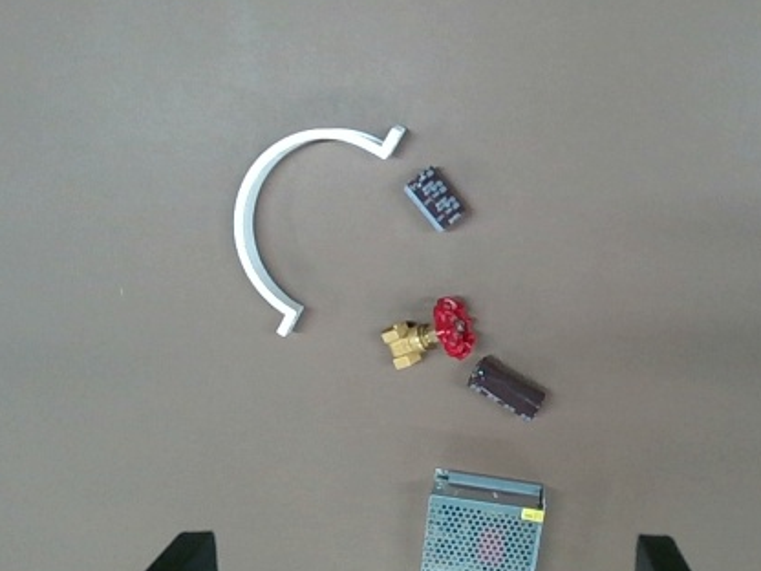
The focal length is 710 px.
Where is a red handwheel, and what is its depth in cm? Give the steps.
Pixel: (450, 315)
Opposite edges: (446, 296), (461, 358)
Size in the image = √((461 - 446)² + (358 - 296)²) = 64 px
Actual size ≈ 5.2 cm
Depth = focal length · actual size / size in the image = 710 · 5.2 / 64 = 57.7 cm
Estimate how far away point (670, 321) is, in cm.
59.7
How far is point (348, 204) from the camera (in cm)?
59.5
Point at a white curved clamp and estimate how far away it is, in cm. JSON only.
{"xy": [337, 134], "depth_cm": 56.4}
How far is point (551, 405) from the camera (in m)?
0.620
